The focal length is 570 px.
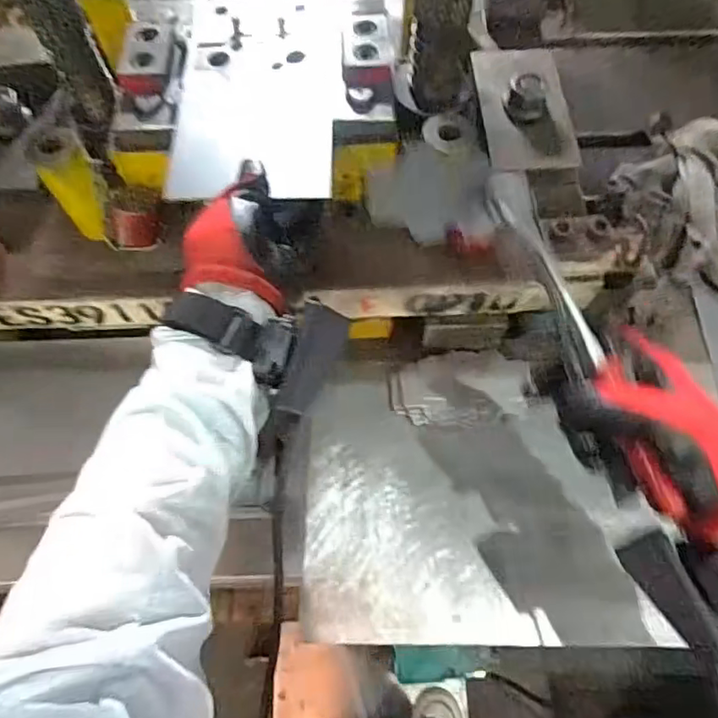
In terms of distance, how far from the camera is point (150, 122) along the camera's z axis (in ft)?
1.464

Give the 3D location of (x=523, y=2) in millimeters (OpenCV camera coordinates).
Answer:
(171, -370, 586)

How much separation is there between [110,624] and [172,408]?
10.0cm

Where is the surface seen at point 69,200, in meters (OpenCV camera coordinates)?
(-0.234, -0.129, 0.459)

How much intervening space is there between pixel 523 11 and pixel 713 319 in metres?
0.381

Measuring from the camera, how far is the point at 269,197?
405 millimetres

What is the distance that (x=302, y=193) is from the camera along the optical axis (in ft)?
1.371

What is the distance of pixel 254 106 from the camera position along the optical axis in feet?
1.497

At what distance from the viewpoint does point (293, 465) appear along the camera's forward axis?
55.5cm

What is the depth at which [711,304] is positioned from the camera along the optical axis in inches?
24.26

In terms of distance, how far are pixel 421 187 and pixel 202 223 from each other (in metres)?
0.145

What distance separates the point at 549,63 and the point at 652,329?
291mm

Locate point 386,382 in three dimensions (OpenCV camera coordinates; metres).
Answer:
(0.027, 0.023, 0.574)

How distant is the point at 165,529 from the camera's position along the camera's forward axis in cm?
27.0

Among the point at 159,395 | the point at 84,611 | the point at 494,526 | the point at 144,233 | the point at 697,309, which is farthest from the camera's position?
the point at 697,309

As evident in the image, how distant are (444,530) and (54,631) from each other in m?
0.361

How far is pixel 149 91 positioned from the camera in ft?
1.490

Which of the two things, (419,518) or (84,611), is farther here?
(419,518)

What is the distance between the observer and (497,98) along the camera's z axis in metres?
0.535

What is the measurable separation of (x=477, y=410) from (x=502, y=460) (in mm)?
51

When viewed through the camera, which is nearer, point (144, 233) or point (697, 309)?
point (144, 233)

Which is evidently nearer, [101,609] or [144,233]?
[101,609]

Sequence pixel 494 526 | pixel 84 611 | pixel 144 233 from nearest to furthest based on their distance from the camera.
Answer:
pixel 84 611
pixel 144 233
pixel 494 526
